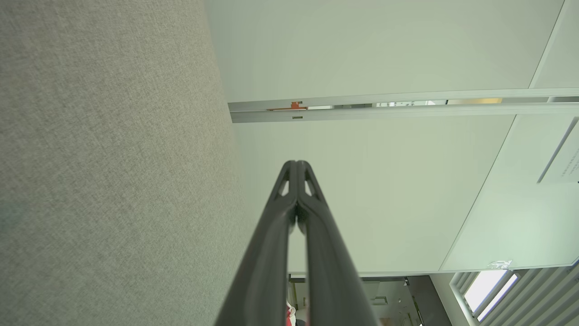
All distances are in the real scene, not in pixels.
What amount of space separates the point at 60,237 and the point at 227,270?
27.5cm

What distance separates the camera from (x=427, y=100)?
704 millimetres

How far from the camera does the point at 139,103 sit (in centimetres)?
19.1

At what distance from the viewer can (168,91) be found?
23.1 cm

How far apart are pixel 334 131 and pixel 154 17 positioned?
0.644m

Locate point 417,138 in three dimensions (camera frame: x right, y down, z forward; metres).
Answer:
(0.455, -0.063, 0.780)

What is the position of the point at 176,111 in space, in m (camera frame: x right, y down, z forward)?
(-0.124, -0.049, 0.244)

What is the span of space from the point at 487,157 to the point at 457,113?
247 millimetres

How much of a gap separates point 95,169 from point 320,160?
74.8cm

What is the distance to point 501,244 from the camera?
104.1cm

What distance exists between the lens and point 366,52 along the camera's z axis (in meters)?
0.639

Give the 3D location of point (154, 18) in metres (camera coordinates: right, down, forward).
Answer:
(-0.133, -0.137, 0.215)

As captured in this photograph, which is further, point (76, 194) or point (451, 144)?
point (451, 144)

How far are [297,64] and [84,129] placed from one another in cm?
60.9

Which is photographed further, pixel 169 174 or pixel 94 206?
pixel 169 174

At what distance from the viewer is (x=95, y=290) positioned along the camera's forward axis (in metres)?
0.149

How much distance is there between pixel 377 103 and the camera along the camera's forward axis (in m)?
0.731

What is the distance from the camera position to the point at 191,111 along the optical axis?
274mm

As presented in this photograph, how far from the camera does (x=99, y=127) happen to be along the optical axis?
0.154 metres

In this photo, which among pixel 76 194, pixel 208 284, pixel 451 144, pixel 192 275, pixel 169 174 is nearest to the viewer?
pixel 76 194

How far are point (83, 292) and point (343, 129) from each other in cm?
74.4

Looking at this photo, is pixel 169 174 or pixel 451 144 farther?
pixel 451 144

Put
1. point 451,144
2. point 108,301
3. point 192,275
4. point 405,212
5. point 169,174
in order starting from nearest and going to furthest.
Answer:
point 108,301 → point 169,174 → point 192,275 → point 451,144 → point 405,212
